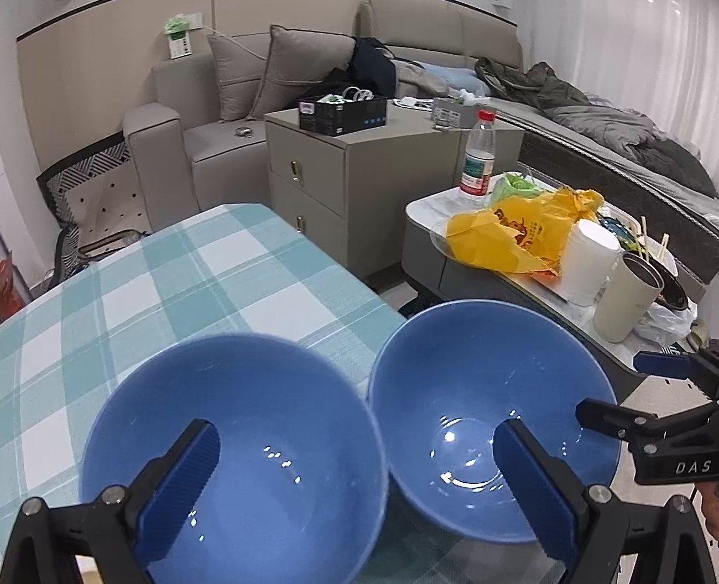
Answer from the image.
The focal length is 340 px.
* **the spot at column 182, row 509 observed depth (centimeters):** 7
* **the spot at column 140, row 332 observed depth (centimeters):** 32
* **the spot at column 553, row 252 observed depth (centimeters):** 56
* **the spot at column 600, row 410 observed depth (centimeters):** 15
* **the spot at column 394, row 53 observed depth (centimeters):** 175
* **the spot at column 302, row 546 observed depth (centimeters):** 16
